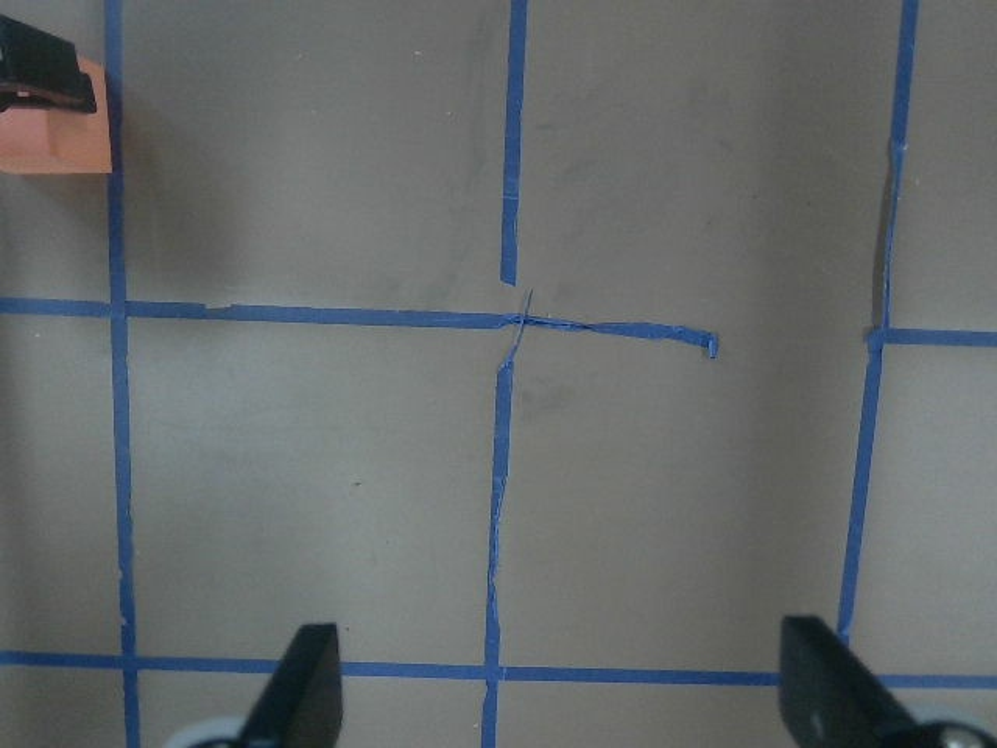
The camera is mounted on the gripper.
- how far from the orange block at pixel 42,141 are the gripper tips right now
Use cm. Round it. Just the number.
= 38
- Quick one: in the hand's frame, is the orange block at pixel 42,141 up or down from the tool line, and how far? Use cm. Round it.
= 16 up
